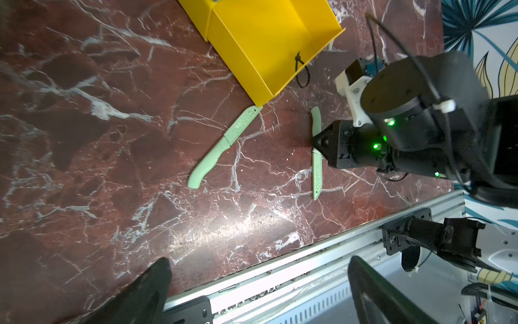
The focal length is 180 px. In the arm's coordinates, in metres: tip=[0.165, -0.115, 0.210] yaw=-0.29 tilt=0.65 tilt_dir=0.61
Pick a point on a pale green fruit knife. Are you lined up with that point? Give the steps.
Pale green fruit knife: pixel (243, 120)
Where the gripper would land if lowered straight down: (202, 199)
Offset right in the image: about 0.064 m
Offset up in the image: about 0.118 m
Image right, in the arm's axes = (cos(yaw), sin(yaw)) = (cos(-0.29), sin(-0.29)) = (0.958, -0.286)
Image up, in the arm's axes = (-sin(yaw), cos(yaw)) = (0.286, 0.958)
Move = offset right * image right + offset up * image up = 0.064 * (0.958, -0.286) + 0.118 * (0.286, 0.958) = (0.095, 0.095) m
Goal = tip + move = (0.165, -0.115) + (0.095, 0.095) = (0.260, -0.020) m
Length of the move = sqrt(0.095^2 + 0.095^2) = 0.134 m
Lined up (within 0.02 m)? 0.134 >= 0.02, so no
